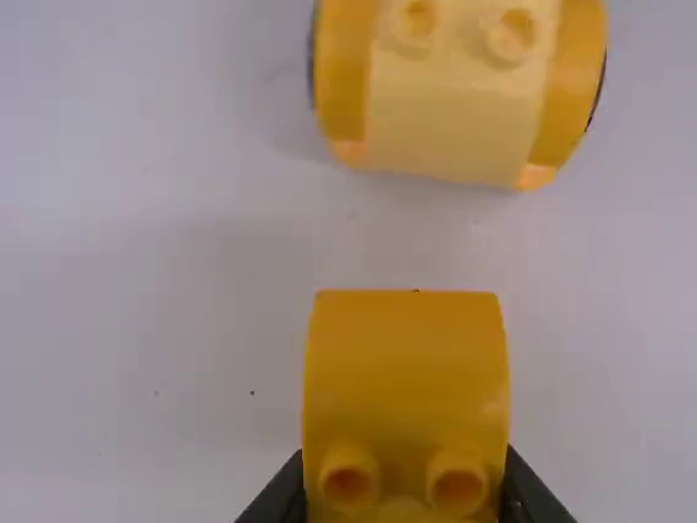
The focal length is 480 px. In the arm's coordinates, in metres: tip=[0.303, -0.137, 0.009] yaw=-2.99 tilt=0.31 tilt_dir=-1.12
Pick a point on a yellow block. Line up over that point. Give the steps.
Yellow block: pixel (405, 378)
Spot straight below the gripper: (404, 471)
Offset right in the image ≈ 0.003 m
Offset up in the image ≈ 0.026 m
Image right, in the arm's axes = (cos(yaw), sin(yaw)) = (cos(-2.99), sin(-2.99)) = (-0.989, -0.151)
Image up, in the arm's axes = (-sin(yaw), cos(yaw)) = (0.151, -0.989)
Move = offset right × image right + offset up × image up = 0.003 × (-0.989, -0.151) + 0.026 × (0.151, -0.989) = (0.001, -0.026) m
Goal = tip + move = (0.303, -0.137) + (0.001, -0.026) = (0.304, -0.163) m
Distance to move = √(0.001² + (-0.026)²) = 0.026 m
Already lined up (within 0.02 m)? 0.026 ≥ 0.02, so no
